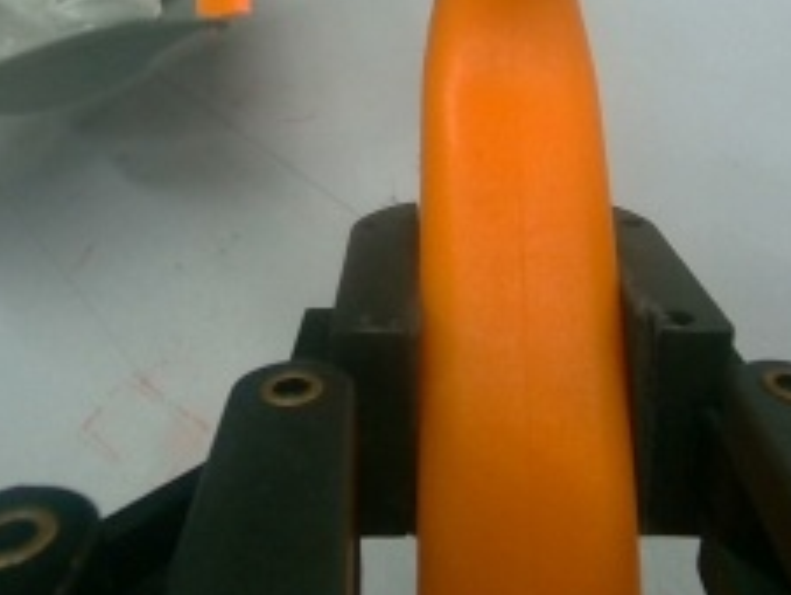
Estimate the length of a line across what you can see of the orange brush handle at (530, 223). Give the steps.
Physical span ≈ 2.2 cm
Opposite edges: (422, 227), (611, 221)
Apparent span = √((611 − 422)² + (227 − 221)²) = 189 px
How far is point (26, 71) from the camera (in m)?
0.247
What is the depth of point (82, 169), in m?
0.343
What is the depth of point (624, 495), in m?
0.077
